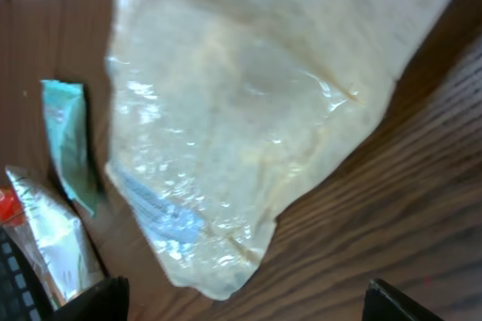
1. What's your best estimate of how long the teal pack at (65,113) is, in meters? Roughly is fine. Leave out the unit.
0.11
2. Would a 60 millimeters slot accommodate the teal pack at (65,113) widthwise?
yes
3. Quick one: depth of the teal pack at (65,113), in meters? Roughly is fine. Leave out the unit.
0.30
